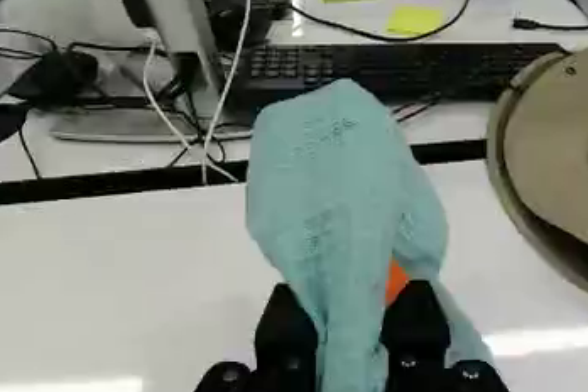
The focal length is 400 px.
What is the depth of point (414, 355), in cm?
13.0
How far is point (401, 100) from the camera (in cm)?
46.0
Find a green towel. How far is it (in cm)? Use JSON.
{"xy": [343, 203], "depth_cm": 12.6}
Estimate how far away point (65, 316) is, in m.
0.298
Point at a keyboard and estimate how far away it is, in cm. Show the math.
Location: (457, 71)
Edges: (236, 78), (525, 67)
Span in pixels = √((525 - 236)² + (78 - 67)²) = 289 px
Actual span ≈ 33.9 cm
Distance = focal length · actual span / span in pixels = 400 · 33.9 / 289 = 46.9 cm
